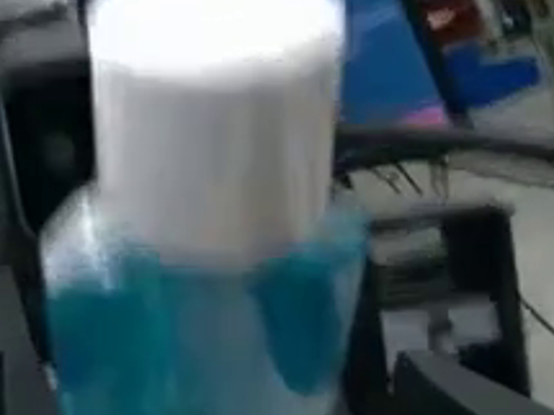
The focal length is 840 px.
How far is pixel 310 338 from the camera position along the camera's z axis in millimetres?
88

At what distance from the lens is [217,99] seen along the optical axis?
69 mm

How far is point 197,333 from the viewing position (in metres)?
0.083

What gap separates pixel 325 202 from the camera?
8.2 cm

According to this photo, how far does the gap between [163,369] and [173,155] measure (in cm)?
2.5

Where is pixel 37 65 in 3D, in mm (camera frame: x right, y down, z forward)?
(-57, -34, 193)

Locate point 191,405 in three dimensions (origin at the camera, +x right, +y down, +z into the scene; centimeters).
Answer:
(-0.9, 2.1, 8.8)

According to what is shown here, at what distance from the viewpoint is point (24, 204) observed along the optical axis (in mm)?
199

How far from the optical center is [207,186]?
0.073 m

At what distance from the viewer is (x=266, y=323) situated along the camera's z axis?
8.4 centimetres

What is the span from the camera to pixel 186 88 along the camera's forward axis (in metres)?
0.069

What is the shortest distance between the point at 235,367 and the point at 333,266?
14 millimetres

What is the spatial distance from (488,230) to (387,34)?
0.709 m

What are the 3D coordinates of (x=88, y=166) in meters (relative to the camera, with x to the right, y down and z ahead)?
(-0.046, -0.010, 0.201)

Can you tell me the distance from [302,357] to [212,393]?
0.033ft

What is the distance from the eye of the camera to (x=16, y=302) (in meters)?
0.162
